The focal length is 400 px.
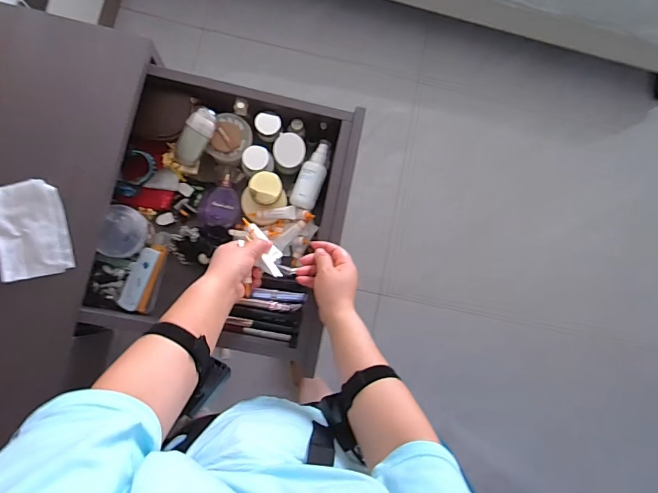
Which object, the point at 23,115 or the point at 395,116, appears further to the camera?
the point at 395,116

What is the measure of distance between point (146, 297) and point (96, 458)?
16.77 inches

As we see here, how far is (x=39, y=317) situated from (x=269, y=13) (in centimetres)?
151.0

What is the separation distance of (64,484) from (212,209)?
50.7cm

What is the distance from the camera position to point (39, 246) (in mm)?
580

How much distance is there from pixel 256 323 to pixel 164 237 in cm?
22.3

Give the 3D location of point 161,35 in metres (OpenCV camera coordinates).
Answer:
(-0.616, -0.778, 1.491)

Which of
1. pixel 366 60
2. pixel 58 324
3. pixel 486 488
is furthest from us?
pixel 486 488

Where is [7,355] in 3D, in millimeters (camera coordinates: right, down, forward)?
(-445, 150, 560)

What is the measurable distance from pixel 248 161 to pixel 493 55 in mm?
1389

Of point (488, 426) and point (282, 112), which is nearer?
point (282, 112)

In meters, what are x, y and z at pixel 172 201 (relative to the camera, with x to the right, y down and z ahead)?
(-0.274, -0.079, 0.708)

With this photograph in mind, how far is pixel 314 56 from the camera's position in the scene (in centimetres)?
169.4

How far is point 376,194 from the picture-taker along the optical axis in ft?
4.915

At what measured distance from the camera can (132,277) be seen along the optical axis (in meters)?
0.670

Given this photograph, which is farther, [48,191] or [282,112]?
[282,112]

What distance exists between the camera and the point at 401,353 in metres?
2.197

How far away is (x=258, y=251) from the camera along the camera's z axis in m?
0.579

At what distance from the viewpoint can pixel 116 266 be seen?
703 millimetres

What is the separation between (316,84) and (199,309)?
4.665 ft

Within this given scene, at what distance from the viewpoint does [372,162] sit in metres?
1.520

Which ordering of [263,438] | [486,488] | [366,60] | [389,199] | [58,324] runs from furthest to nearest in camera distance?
[486,488], [366,60], [389,199], [58,324], [263,438]

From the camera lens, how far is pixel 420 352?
2205 mm
